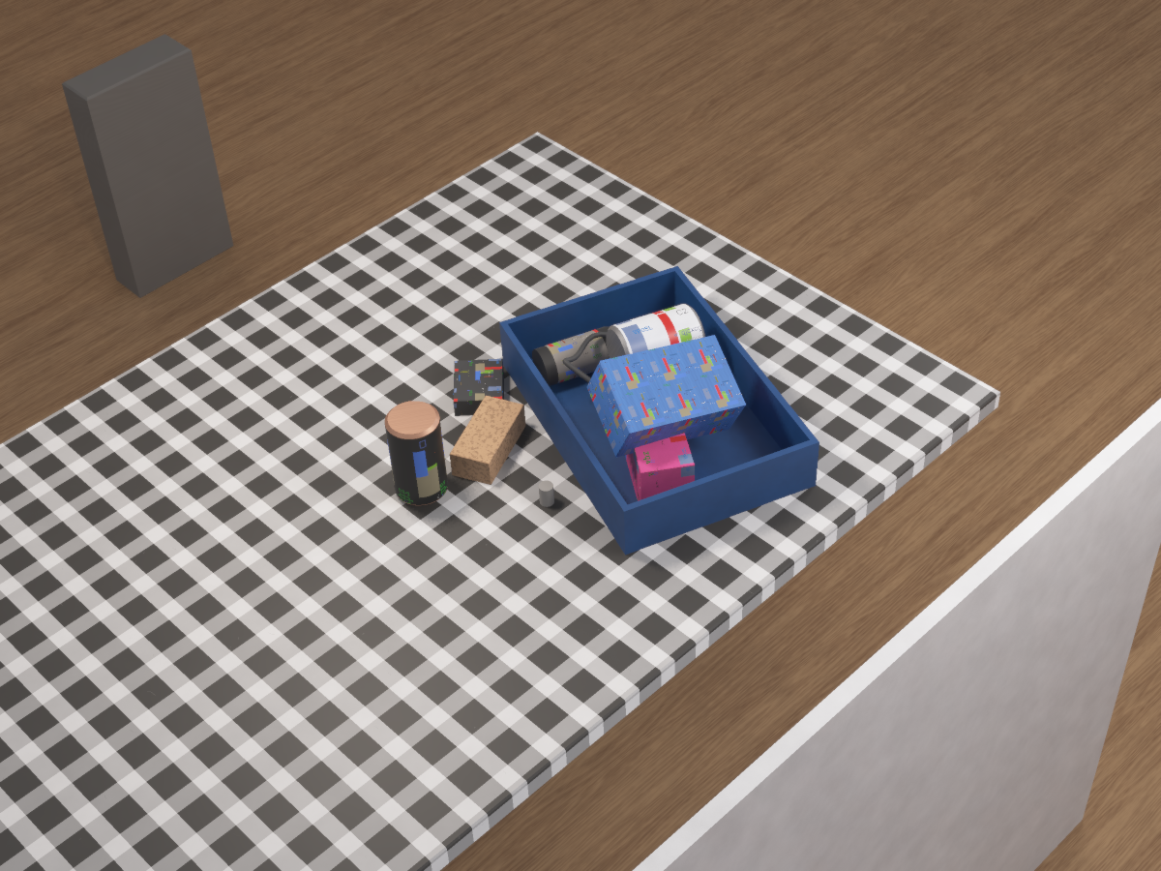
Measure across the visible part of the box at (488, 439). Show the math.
True span ≈ 6.2 cm
Endpoints: (466, 427), (509, 452)
Span in the image = √((509 − 466)² + (452 − 427)²) = 50 px
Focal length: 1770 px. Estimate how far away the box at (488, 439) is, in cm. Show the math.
Depth = focal length × true span / span in the image = 1770 × 6.2 / 50 = 219.5 cm
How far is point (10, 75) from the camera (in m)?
4.268
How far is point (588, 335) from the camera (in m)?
2.314
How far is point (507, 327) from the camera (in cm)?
230.0
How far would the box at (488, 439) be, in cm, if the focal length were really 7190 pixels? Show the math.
Depth = focal length × true span / span in the image = 7190 × 6.2 / 50 = 891.6 cm
